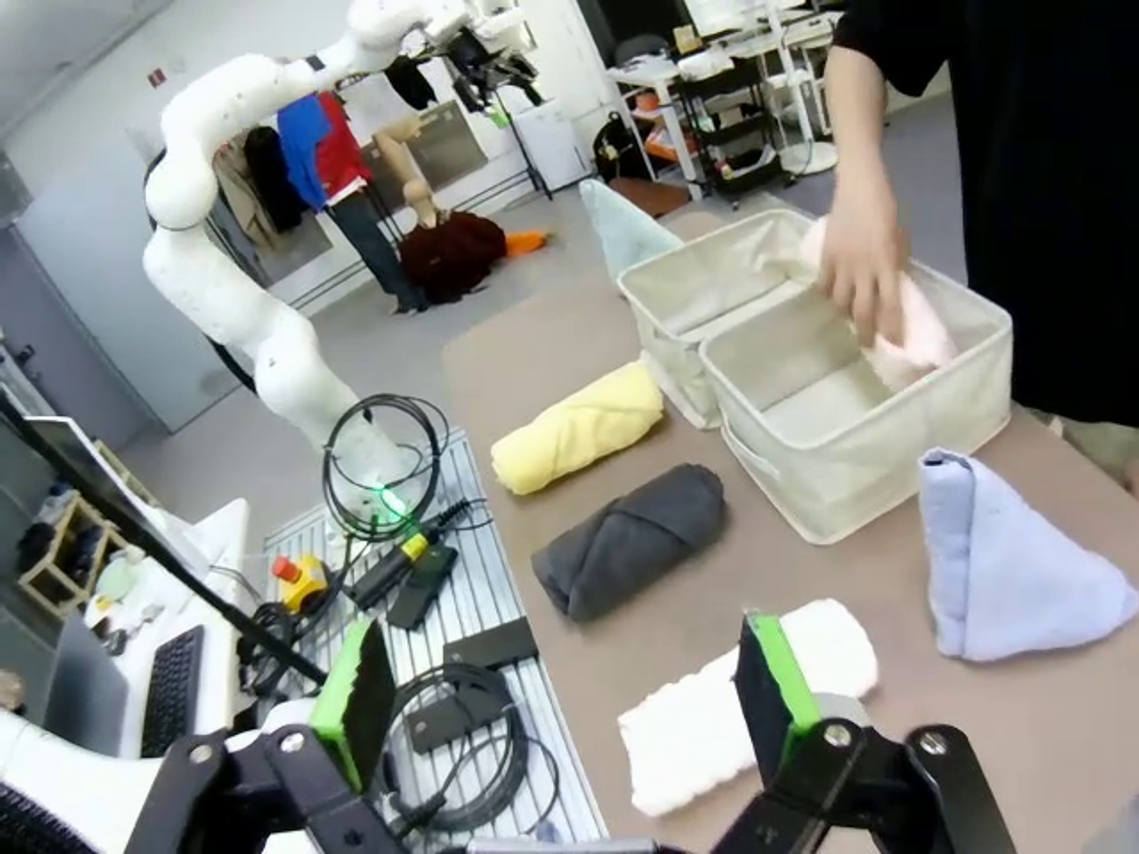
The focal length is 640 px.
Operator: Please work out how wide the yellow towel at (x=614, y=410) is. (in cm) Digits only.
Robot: 8
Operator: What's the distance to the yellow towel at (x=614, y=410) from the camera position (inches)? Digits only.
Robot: 31
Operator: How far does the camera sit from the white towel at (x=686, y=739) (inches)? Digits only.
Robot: 18
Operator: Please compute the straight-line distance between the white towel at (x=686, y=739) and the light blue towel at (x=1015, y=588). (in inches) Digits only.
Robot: 11
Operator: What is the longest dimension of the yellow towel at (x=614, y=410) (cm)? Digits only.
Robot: 22
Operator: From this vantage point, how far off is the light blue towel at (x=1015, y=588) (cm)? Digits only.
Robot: 40
